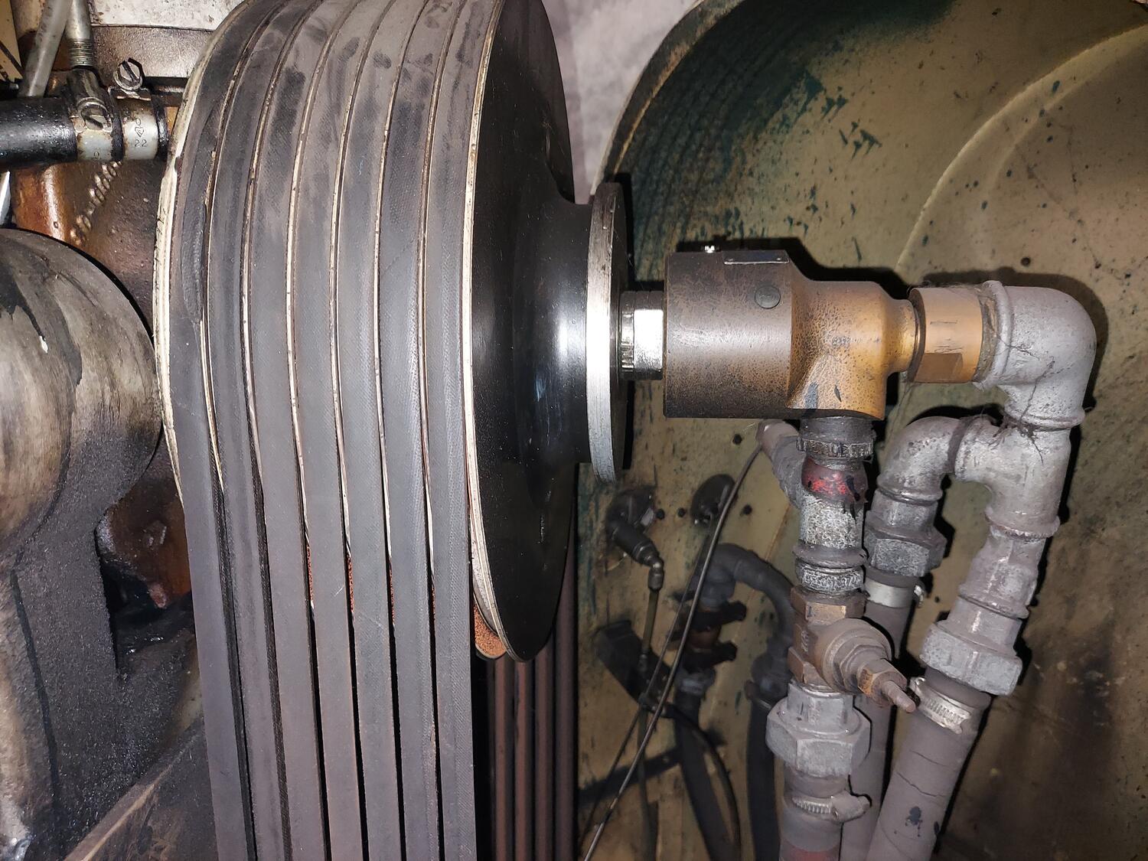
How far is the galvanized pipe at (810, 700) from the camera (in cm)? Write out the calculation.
Endpoints: (799, 432), (810, 860)
True span ≈ 22.0 cm
Apparent span = √((810 − 799)² + (860 − 432)²) = 428 px
Focal length ≈ 830 px
Depth = focal length × true span ÷ apparent span = 830 × 22.0 ÷ 428 = 42.7 cm
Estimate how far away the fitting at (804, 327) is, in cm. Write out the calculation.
Endpoints: (665, 335), (917, 335)
True span ≈ 12.6 cm
Apparent span = 917 − 665 = 252 px
Depth = focal length × true span ÷ apparent span = 830 × 12.6 ÷ 252 = 41.5 cm
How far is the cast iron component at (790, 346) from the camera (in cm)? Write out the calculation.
Endpoints: (665, 334), (917, 336)
True span ≈ 12.6 cm
Apparent span = √((917 − 665)² + (336 − 334)²) = 252 px
Depth = focal length × true span ÷ apparent span = 830 × 12.6 ÷ 252 = 41.5 cm
